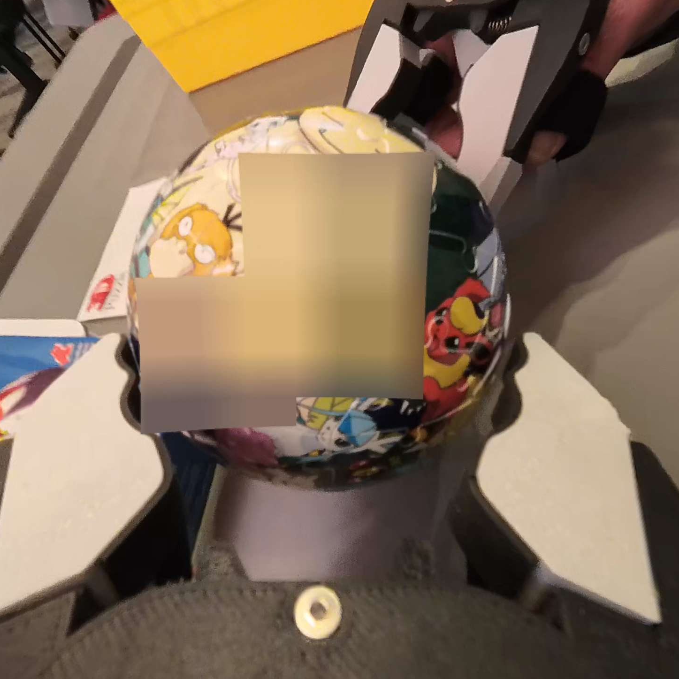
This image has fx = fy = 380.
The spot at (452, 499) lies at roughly 16.3 cm from the camera.
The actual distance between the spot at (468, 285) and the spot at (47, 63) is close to 441.3 cm.
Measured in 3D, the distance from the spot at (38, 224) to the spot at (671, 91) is 53.6 cm.
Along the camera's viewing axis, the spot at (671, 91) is 22.1 cm out.
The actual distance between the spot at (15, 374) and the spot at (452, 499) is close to 24.8 cm.
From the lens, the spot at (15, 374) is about 21.1 cm away.
